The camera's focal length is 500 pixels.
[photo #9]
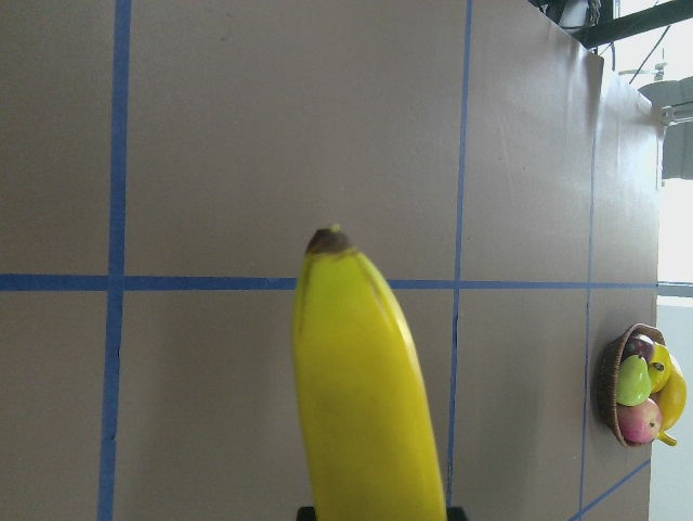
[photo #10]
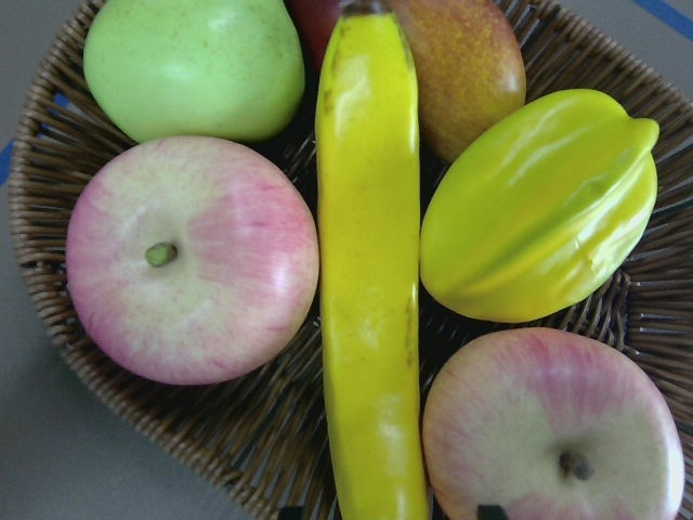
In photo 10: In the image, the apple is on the left.
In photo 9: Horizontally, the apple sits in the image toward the right.
